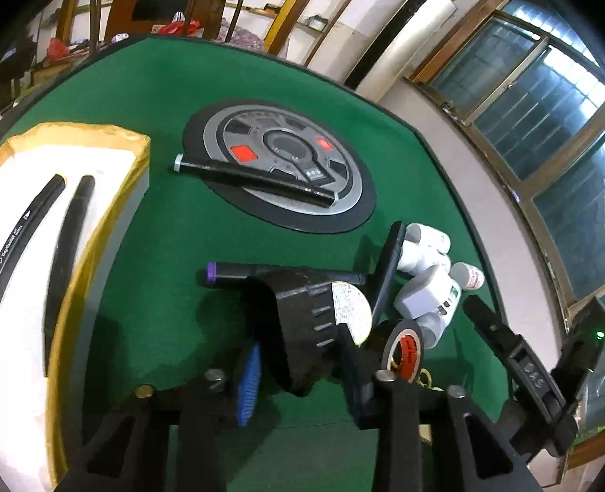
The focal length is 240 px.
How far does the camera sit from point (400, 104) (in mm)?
1609

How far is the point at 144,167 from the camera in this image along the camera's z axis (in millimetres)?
128

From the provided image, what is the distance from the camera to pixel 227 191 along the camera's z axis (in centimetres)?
18.9

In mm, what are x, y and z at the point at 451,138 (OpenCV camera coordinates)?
(920, -683, 1183)

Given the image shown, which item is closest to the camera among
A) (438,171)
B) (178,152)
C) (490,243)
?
(178,152)

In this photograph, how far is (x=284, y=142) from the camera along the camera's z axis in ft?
0.863

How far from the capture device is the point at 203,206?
0.171 metres

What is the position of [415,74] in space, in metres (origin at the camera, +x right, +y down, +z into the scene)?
(0.922, -1.429, 1.460)

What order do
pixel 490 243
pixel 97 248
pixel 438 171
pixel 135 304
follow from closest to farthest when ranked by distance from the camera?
pixel 97 248
pixel 135 304
pixel 438 171
pixel 490 243

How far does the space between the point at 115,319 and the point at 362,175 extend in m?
0.304

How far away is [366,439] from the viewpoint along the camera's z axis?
127mm

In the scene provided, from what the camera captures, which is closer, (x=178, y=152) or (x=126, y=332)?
(x=126, y=332)

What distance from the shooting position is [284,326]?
0.316 ft

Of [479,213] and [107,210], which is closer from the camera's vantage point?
[107,210]

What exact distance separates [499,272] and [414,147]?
2.551 ft

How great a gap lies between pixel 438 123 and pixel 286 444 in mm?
1764

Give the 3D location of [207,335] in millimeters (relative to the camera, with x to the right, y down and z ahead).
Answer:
(-55, 51, 126)

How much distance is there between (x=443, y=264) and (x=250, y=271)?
20.0 cm

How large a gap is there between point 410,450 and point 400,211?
30.5 centimetres

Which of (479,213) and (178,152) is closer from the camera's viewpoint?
(178,152)

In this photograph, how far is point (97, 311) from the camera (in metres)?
0.096

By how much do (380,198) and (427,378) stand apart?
21.8cm

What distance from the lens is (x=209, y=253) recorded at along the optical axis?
0.154 meters
